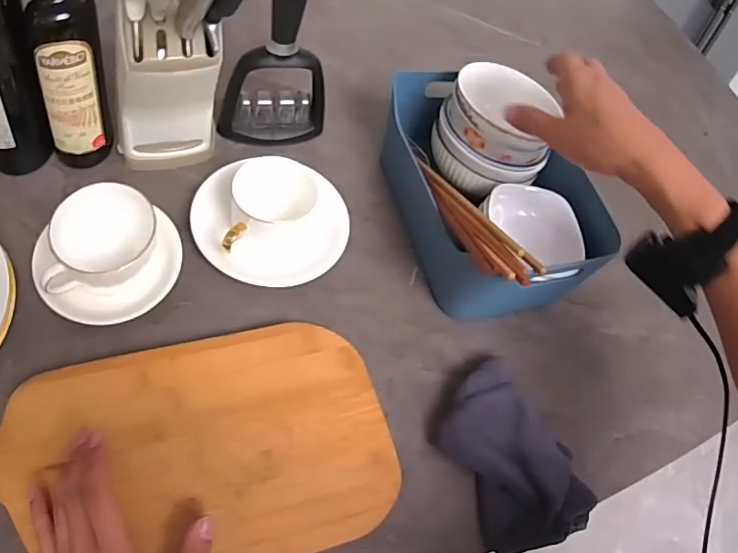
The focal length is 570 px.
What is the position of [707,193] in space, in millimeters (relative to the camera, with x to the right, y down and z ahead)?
(235, -53, 334)

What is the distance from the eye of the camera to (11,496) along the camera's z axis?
1.074 ft

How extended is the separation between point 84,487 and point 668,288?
439 mm

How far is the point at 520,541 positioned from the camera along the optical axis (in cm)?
40.4

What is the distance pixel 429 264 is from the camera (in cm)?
52.4

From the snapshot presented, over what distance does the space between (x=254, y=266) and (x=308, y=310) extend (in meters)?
0.060

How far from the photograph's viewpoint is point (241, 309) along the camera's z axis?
464 millimetres

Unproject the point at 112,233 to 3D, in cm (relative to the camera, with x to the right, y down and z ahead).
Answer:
(-20.3, -3.4, 41.4)

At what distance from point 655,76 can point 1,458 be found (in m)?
1.101

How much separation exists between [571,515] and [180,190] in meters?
0.458

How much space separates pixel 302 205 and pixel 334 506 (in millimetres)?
250

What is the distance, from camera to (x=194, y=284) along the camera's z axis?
0.461 m

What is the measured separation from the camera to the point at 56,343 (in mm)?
412

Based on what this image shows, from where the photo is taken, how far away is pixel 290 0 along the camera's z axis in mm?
447

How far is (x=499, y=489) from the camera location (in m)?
0.426

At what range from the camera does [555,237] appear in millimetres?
516

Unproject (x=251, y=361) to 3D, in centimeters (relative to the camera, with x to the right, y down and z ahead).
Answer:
(-9.1, 6.7, 43.0)
